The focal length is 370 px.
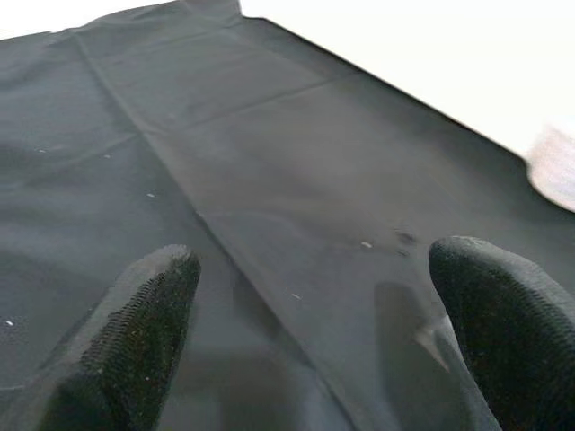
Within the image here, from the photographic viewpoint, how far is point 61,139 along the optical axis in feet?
0.778

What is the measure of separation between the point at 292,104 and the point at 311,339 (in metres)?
0.179

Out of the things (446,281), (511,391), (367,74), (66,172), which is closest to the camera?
(511,391)

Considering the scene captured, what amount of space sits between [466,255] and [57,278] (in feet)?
0.509

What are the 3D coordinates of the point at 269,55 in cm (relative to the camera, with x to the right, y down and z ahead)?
(-1.7, -14.2, 32.2)

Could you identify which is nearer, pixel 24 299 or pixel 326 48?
pixel 24 299

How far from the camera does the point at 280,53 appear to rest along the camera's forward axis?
32.3cm

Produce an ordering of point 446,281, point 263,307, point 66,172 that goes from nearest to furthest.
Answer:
1. point 446,281
2. point 263,307
3. point 66,172

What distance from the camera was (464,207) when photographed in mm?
171

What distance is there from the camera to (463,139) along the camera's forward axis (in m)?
0.214

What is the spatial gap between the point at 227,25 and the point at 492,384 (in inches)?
16.15

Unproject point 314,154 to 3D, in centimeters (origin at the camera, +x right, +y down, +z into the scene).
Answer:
(1.4, -3.5, 21.0)

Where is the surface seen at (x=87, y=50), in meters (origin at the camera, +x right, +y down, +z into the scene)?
(-0.199, -0.163, 0.359)

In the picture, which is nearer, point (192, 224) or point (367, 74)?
point (192, 224)

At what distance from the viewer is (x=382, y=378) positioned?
0.112 metres

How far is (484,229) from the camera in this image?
0.523 feet

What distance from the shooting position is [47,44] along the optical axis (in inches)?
14.75

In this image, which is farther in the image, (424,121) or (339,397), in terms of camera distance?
(424,121)

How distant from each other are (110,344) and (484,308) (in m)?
0.075

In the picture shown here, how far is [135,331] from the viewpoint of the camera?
67mm

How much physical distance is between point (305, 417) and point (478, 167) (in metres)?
0.155

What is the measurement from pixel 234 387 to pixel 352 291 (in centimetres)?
5.3

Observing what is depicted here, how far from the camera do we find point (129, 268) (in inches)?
3.21
